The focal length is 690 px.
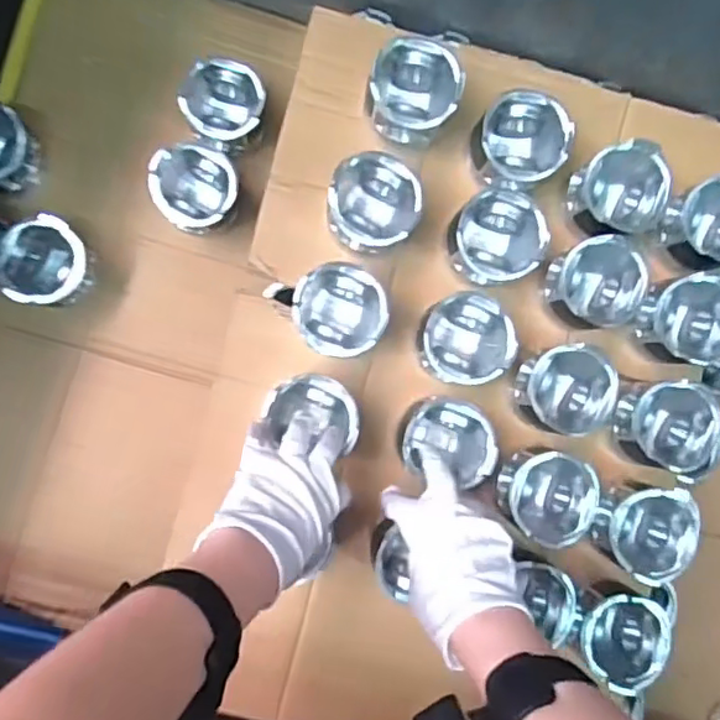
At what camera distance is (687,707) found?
30.99 inches

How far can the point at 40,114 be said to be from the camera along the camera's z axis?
72.2 cm

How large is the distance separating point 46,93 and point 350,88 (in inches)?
12.73

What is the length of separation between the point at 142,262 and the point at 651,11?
541 millimetres

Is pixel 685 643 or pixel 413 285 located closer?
pixel 413 285

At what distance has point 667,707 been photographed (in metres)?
0.786

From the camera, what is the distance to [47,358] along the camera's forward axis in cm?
73.9

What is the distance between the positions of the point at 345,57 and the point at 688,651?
0.751 metres

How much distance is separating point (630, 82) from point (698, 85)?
6.2 centimetres

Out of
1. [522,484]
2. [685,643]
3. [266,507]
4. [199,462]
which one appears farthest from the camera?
[685,643]

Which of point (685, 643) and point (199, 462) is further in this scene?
point (685, 643)

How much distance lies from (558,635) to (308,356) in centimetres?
34.3

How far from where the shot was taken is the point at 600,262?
0.669 m

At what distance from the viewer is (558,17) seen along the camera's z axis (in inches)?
24.30

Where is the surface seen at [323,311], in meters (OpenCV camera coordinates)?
(-0.035, -0.046, 0.656)

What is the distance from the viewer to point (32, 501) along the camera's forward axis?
0.745 m

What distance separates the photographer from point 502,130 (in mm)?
648

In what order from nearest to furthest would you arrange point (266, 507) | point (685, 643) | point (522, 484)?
1. point (266, 507)
2. point (522, 484)
3. point (685, 643)

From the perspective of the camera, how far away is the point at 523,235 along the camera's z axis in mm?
649

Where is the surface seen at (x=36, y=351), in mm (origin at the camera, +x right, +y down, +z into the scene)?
(-344, -9, 735)

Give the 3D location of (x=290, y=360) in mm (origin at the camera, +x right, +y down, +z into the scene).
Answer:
(-69, 1, 685)

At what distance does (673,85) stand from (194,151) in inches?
18.45

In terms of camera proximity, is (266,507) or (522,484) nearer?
(266,507)
